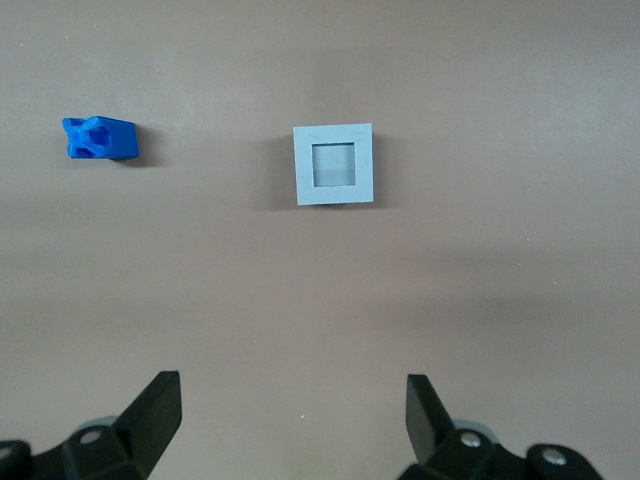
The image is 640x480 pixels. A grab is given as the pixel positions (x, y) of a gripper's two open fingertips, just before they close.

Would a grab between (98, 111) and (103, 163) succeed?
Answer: Yes

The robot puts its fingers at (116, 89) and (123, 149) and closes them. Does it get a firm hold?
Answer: No

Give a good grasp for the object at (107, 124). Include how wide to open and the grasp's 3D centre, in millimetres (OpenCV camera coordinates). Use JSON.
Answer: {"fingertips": [[85, 112], [104, 165]], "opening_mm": 65, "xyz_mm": [-277, -123, 462]}

